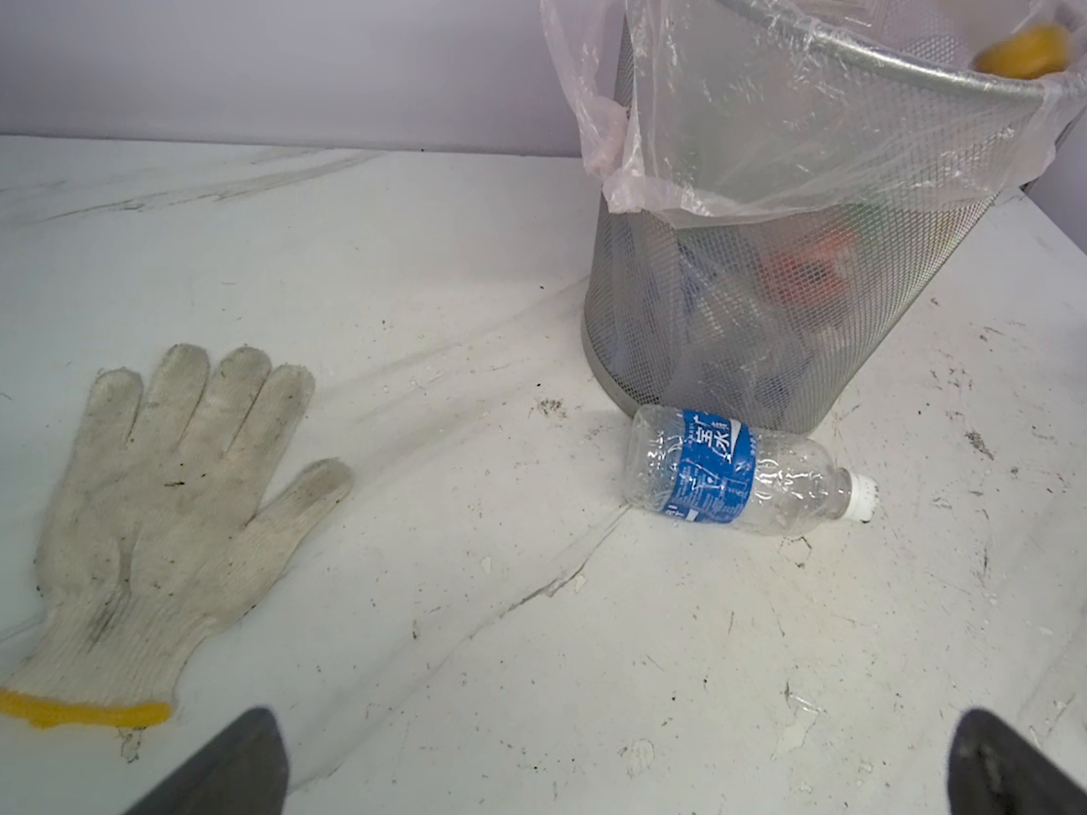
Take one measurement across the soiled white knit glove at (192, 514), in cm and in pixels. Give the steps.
Real span: about 21.8 cm
Endpoints: (115, 725), (253, 349)
Apparent span = sqrt((253 - 115)^2 + (725 - 349)^2) = 401 px
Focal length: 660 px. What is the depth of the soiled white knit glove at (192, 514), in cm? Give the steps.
Depth = focal length * real span / apparent span = 660 * 21.8 / 401 = 35.9 cm
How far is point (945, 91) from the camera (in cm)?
25.8
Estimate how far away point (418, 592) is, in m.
0.370
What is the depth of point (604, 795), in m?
0.327
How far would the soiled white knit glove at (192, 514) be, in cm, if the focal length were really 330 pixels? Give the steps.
Depth = focal length * real span / apparent span = 330 * 21.8 / 401 = 17.9 cm
